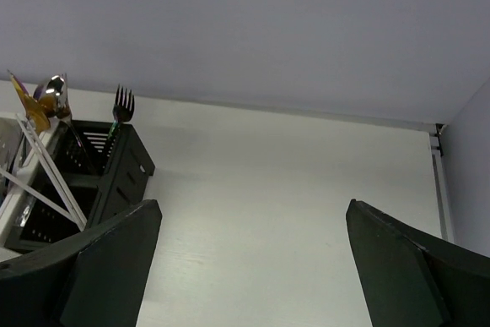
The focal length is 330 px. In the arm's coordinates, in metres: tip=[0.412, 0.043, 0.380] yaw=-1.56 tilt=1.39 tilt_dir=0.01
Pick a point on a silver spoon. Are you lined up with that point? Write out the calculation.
Silver spoon: pixel (50, 94)
Spot straight below the gripper: (251, 309)
Gap right in the image ≈ -0.275 m
Gap up in the image ≈ 0.245 m
Image right, in the arm's axes = (cos(yaw), sin(yaw)) = (cos(-1.56), sin(-1.56)) = (0.011, -1.000)
Image up, in the arm's axes = (-sin(yaw), cos(yaw)) = (1.000, 0.011)
Move = gap right * image right + gap up * image up = -0.275 * (0.011, -1.000) + 0.245 * (1.000, 0.011) = (0.242, 0.278) m
New position = tip + move = (0.412, 0.043) + (0.242, 0.278) = (0.654, 0.321) m
Distance to move = sqrt(0.242^2 + 0.278^2) = 0.369 m
Lined up (within 0.02 m)? 0.369 >= 0.02, so no
